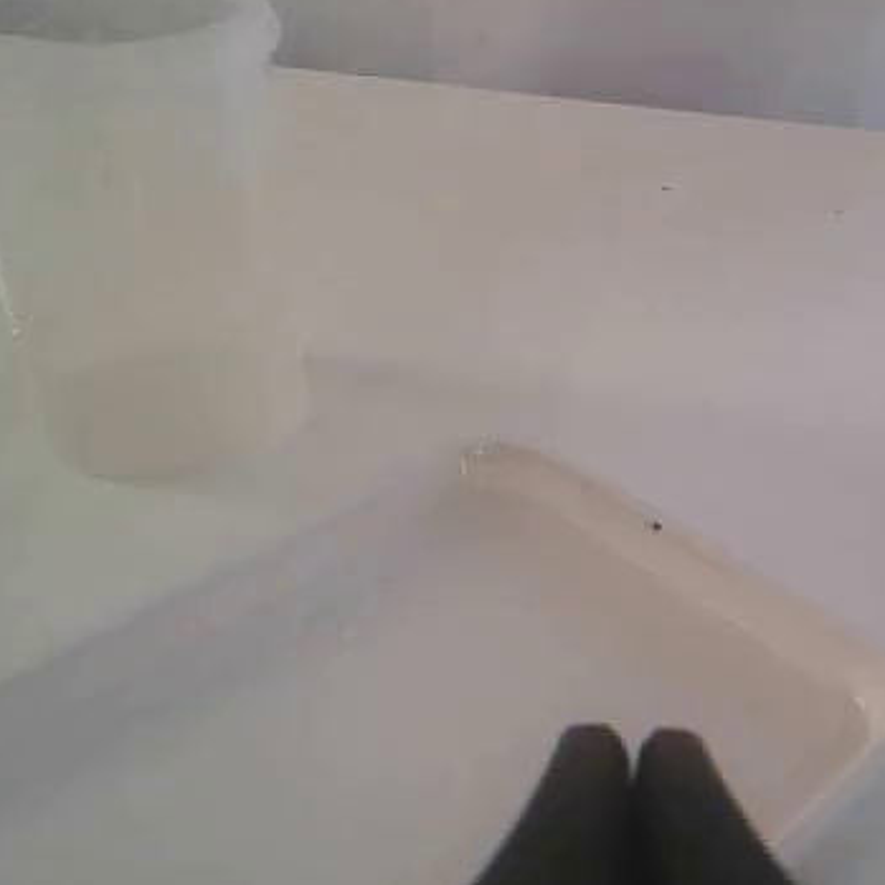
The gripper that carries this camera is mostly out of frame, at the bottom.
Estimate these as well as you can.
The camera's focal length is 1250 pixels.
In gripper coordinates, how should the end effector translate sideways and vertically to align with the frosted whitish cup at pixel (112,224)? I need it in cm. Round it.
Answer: To center the frosted whitish cup at pixel (112,224) on the tool axis, the gripper moves 13 cm to the left and 3 cm up.
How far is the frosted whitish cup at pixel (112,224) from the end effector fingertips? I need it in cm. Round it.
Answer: The separation between the fingertips and the frosted whitish cup at pixel (112,224) measures 27 cm.
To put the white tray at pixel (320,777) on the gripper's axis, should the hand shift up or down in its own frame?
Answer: In the gripper frame, pointing straight at the white tray at pixel (320,777) requires the gripper to move down.
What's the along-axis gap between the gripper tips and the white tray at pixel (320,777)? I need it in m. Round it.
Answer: The gripper's remaining advance to be level with the white tray at pixel (320,777) is 0.15 m.
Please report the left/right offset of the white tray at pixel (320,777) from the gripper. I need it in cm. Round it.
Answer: The side-to-side move that centers the gripper on the white tray at pixel (320,777) is 7 cm to the left.
